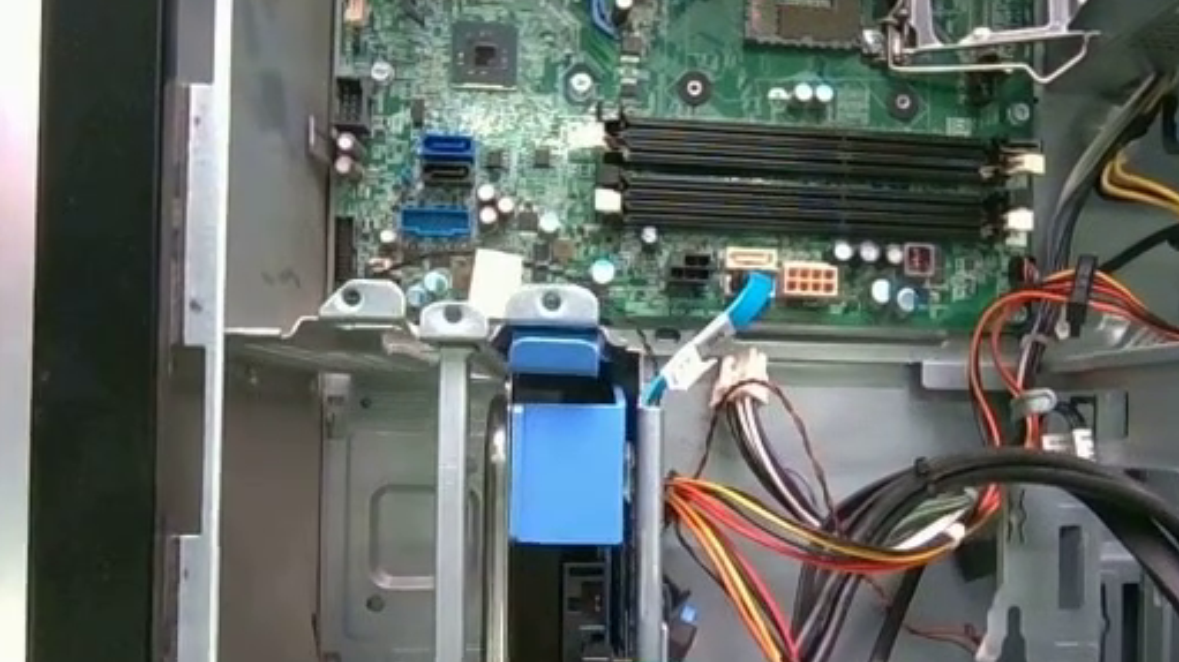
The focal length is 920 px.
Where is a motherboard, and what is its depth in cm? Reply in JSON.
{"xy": [619, 86], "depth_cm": 31.5}
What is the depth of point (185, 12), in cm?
15.3
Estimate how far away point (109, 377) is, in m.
0.147
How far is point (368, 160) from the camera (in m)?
0.304
